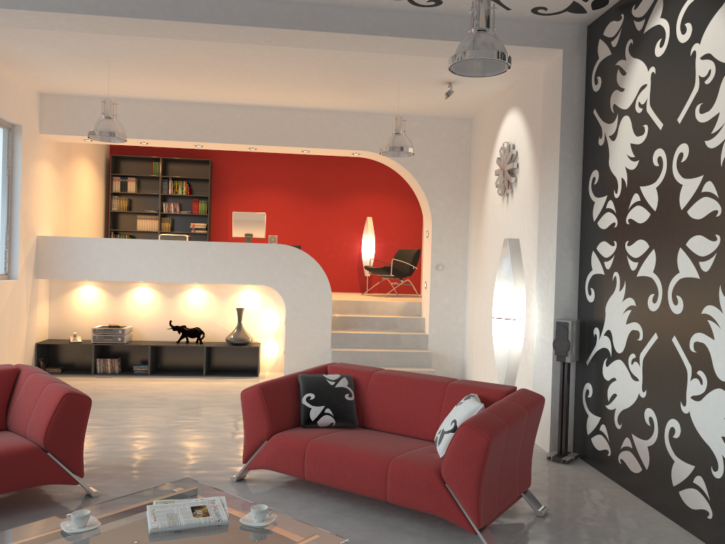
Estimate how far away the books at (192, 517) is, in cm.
292.7
